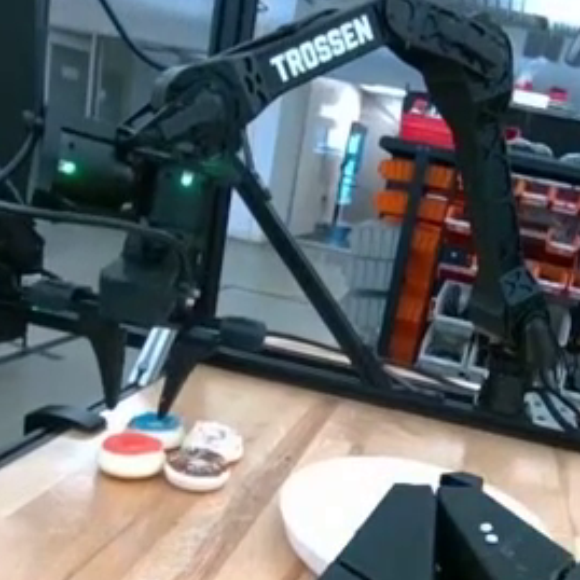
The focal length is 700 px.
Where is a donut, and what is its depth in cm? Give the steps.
Location: (132, 451)
Opposite edges: (98, 454), (164, 454)
Apparent span = 164 - 98 = 66 px
Actual span: about 4.7 cm
Depth = focal length * actual span / apparent span = 700 * 4.7 / 66 = 49.8 cm
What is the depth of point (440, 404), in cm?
77.2
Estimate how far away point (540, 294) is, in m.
0.732
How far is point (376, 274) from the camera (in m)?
2.751
